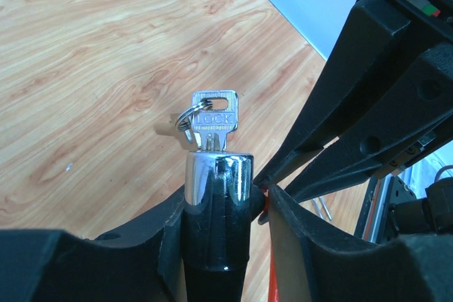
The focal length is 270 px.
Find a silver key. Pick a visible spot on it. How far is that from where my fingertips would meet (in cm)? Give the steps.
Where the fingertips would meet: pixel (233, 187), depth ~ 14.9 cm
Silver key: pixel (214, 122), depth ~ 11.6 cm
Ahead = object depth - fingertip depth = 11.6 - 14.9 = -3.3 cm
Right of the fingertips ~ -0.8 cm
Down from the fingertips ~ -3.2 cm
Straight-line distance = sqrt(ahead**2 + right**2 + down**2) = sqrt((-3.3)**2 + (-0.8)**2 + (-3.2)**2) = 4.7 cm
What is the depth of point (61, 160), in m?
0.266
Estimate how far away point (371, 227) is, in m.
0.460
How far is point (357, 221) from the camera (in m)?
0.451
